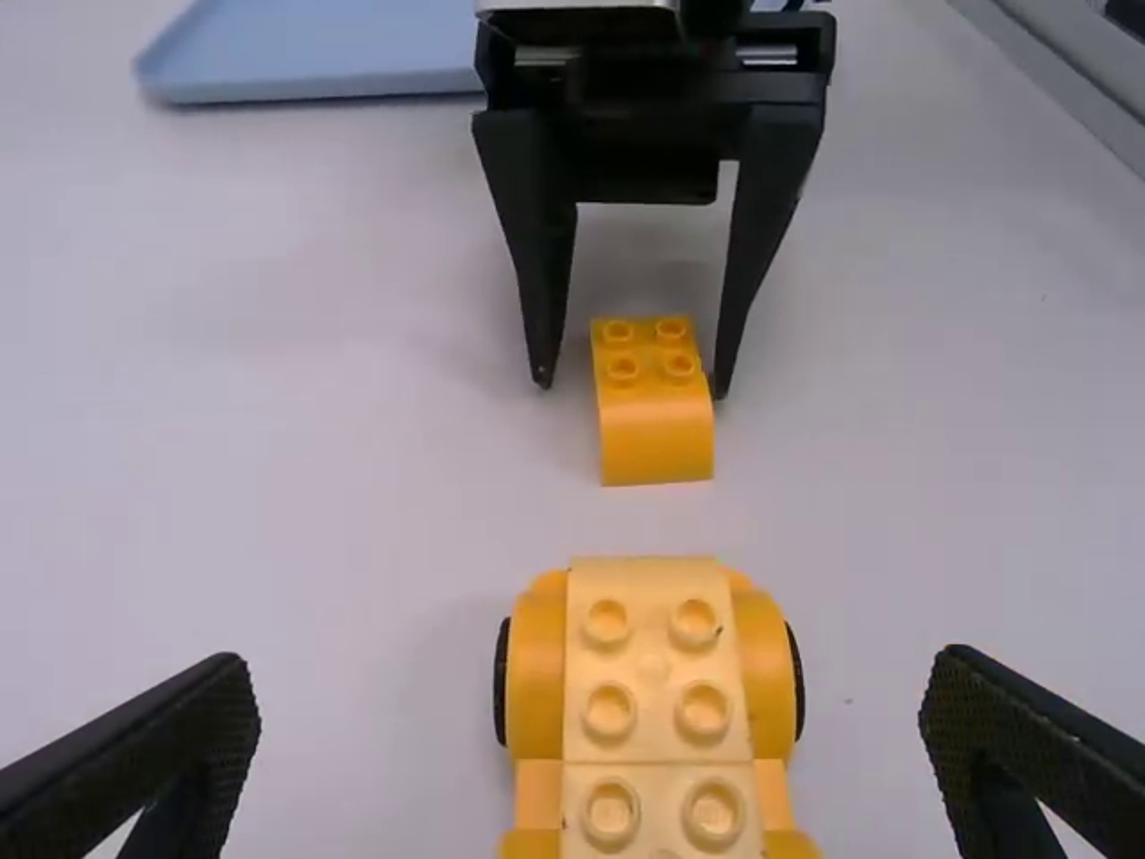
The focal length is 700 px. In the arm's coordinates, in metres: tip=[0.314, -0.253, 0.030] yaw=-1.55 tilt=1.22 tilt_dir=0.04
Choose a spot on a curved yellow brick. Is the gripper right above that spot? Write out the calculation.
Curved yellow brick: at (764, 652)
Spot straight below the gripper: (603, 762)
Gap right in the image ≈ 0.030 m
Gap up in the image ≈ 0.020 m
Image right, in the arm's axes = (cos(yaw), sin(yaw)) = (cos(-1.55), sin(-1.55)) = (0.021, -1.000)
Image up, in the arm's axes = (-sin(yaw), cos(yaw)) = (1.000, 0.021)
Move = gap right · image right + gap up · image up = 0.030 · (0.021, -1.000) + 0.020 · (1.000, 0.021) = (0.021, -0.030) m
New position = tip + move = (0.314, -0.253) + (0.021, -0.030) = (0.335, -0.283) m
Length of the move = √(0.021² + (-0.030)²) = 0.037 m
Lined up (within 0.02 m)? 0.037 ≥ 0.02, so no
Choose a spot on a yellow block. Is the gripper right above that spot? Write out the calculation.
Yellow block: at (653, 401)
Spot straight below the gripper: (603, 762)
Gap right in the image ≈ 0.015 m
Gap up in the image ≈ 0.101 m
Image right, in the arm's axes = (cos(yaw), sin(yaw)) = (cos(-1.55), sin(-1.55)) = (0.021, -1.000)
Image up, in the arm's axes = (-sin(yaw), cos(yaw)) = (1.000, 0.021)
Move = gap right · image right + gap up · image up = 0.015 · (0.021, -1.000) + 0.101 · (1.000, 0.021) = (0.101, -0.013) m
New position = tip + move = (0.314, -0.253) + (0.101, -0.013) = (0.415, -0.266) m
Length of the move = √(0.101² + (-0.013)²) = 0.102 m
Lined up (within 0.02 m)? 0.102 ≥ 0.02, so no
